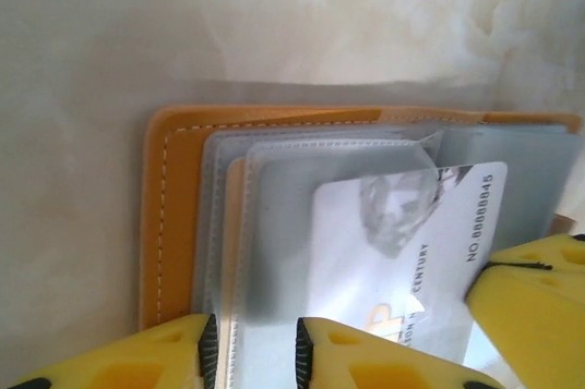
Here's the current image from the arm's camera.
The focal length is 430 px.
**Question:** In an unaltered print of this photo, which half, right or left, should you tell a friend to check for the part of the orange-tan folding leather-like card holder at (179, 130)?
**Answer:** Left

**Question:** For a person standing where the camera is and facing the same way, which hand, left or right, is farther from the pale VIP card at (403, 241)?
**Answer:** Left

